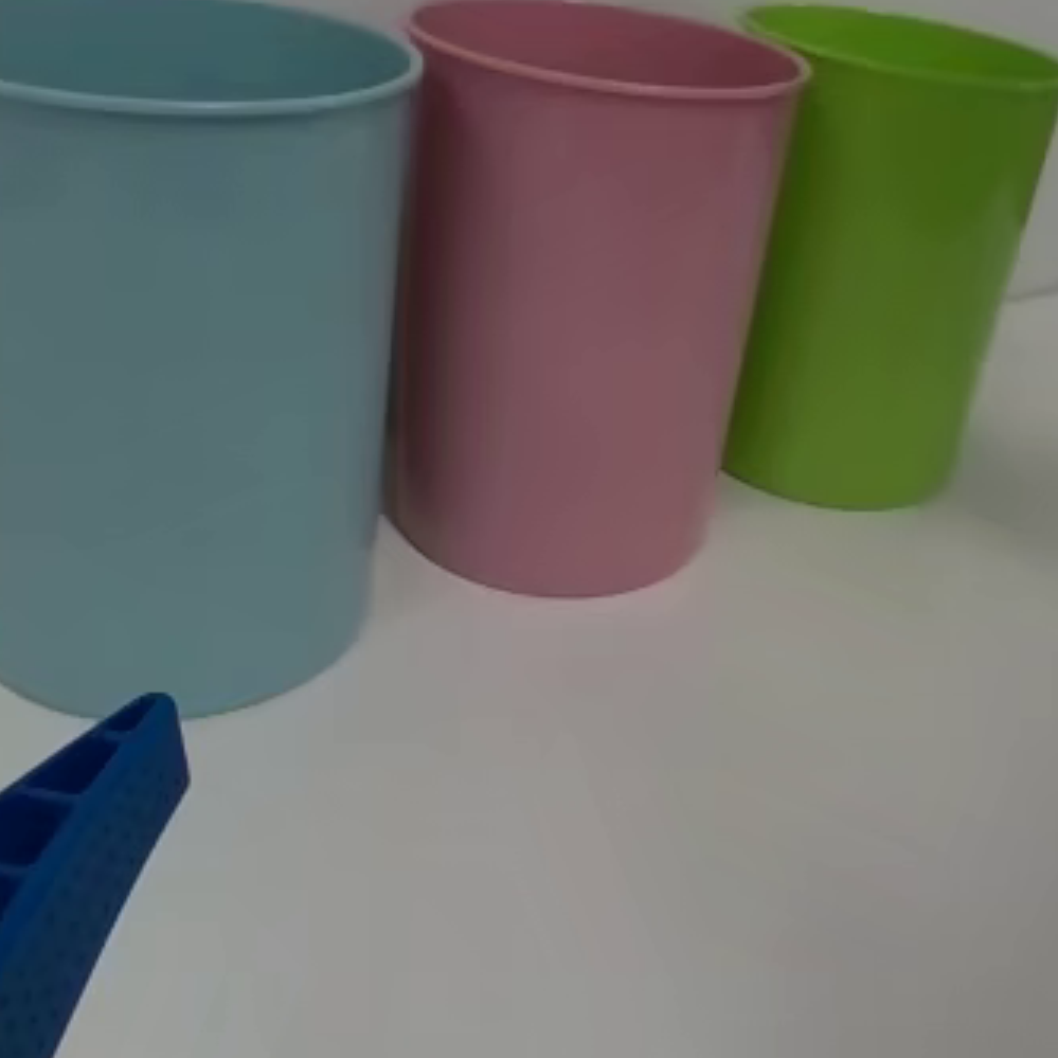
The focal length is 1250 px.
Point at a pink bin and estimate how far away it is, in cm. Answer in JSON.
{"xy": [586, 239], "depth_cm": 44.7}
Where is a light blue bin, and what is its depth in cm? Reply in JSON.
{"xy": [157, 309], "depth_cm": 36.4}
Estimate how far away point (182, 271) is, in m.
0.36
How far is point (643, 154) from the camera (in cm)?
43.5
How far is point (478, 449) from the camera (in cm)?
49.4
